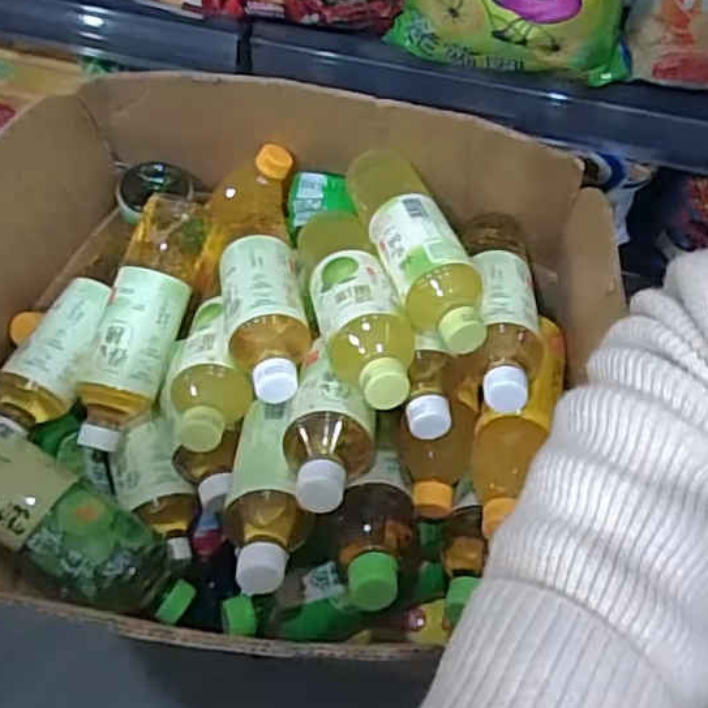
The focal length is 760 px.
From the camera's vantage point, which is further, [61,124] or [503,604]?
[61,124]

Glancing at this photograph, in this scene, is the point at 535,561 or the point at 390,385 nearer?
the point at 535,561

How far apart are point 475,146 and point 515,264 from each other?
0.344ft

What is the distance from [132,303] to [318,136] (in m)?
0.212

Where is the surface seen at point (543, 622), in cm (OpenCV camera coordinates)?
(5.4, 7.4, 21.7)

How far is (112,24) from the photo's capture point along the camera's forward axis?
646mm

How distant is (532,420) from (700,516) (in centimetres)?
30.3

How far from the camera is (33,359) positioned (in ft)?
2.072

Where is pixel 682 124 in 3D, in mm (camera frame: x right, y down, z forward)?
(253, -176, 542)

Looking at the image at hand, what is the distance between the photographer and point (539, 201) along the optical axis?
615 millimetres

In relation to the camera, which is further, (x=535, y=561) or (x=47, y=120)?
(x=47, y=120)

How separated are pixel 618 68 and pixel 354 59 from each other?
0.213 m

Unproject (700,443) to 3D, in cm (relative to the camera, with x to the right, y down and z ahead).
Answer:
(11.6, 3.0, 24.7)

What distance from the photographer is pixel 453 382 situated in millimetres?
584

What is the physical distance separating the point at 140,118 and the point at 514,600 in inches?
22.52

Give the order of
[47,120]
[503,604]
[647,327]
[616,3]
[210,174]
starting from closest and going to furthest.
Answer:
[503,604], [647,327], [616,3], [47,120], [210,174]

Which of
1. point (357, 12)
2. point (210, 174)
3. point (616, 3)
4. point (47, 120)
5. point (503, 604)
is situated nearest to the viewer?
point (503, 604)

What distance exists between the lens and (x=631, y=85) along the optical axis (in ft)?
1.766

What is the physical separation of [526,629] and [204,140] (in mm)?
575

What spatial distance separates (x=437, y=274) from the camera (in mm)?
527

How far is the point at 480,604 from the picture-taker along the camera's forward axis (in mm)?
234

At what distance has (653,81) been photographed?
0.527 metres

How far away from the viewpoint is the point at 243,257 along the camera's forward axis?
1.982ft
